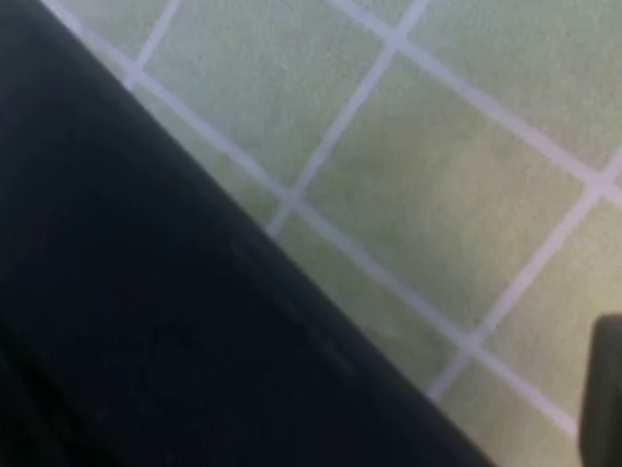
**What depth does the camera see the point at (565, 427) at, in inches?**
7.3 inches

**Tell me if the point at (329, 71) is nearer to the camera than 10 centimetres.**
No

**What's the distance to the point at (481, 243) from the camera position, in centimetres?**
18.9 centimetres

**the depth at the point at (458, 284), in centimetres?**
19.2 centimetres

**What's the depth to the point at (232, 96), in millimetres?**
208 millimetres

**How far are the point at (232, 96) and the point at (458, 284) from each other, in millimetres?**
66 millimetres

